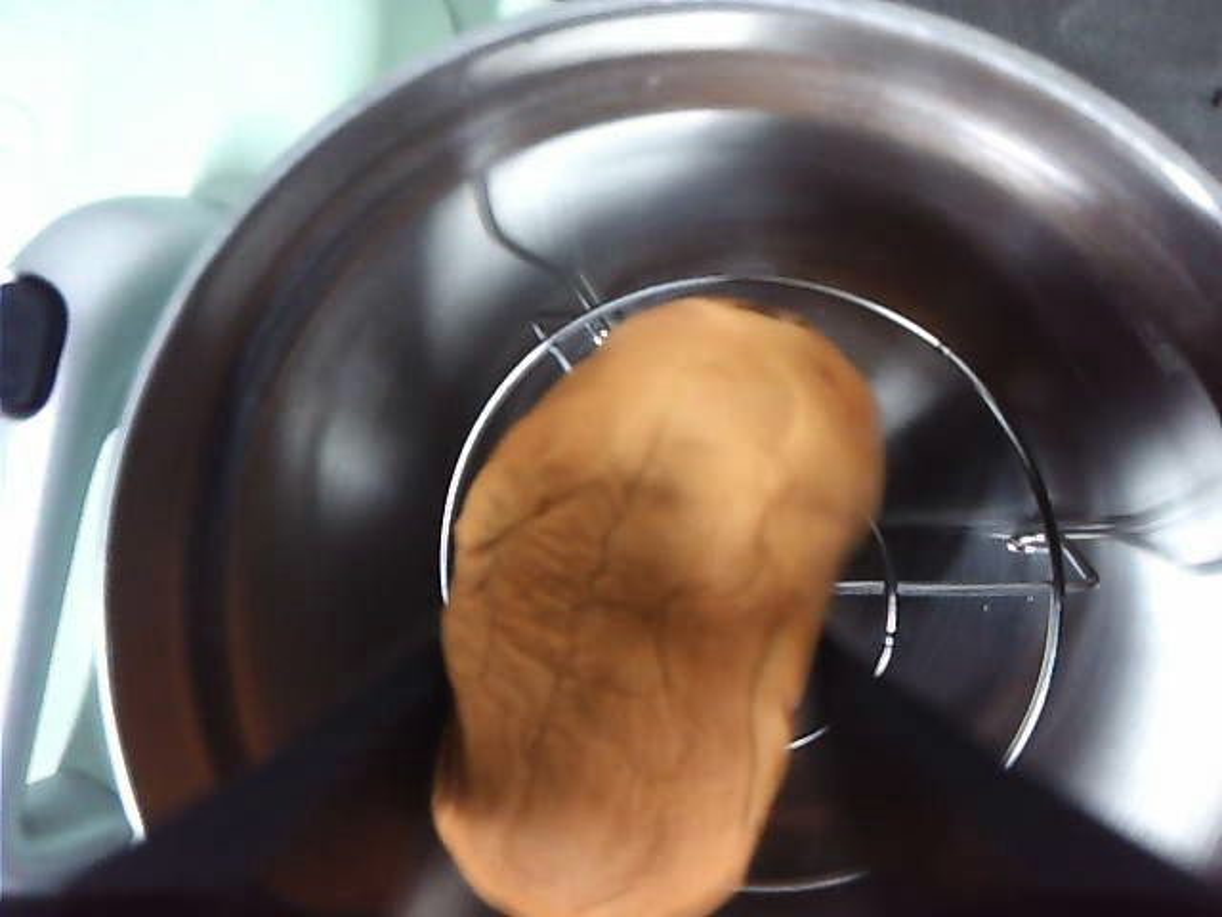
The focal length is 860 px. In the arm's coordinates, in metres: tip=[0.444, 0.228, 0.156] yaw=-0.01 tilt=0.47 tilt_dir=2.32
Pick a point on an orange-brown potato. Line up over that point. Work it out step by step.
Orange-brown potato: pixel (650, 614)
Going straight down, the gripper lands at: (633, 662)
Error right in the picture ≈ 0.010 m
Error up in the picture ≈ 0.012 m
Picture right, in the arm's axes = (cos(yaw), sin(yaw)) = (cos(-0.01), sin(-0.01)) = (1.000, -0.010)
Picture up, in the arm's axes = (-sin(yaw), cos(yaw)) = (0.010, 1.000)
Move = error right * picture right + error up * picture up = 0.010 * (1.000, -0.010) + 0.012 * (0.010, 1.000) = (0.010, 0.012) m
New position = tip + move = (0.444, 0.228) + (0.010, 0.012) = (0.454, 0.240) m
Length of the move = sqrt(0.010^2 + 0.012^2) = 0.016 m
Already lined up (within 0.02 m)? 0.016 < 0.02, so yes
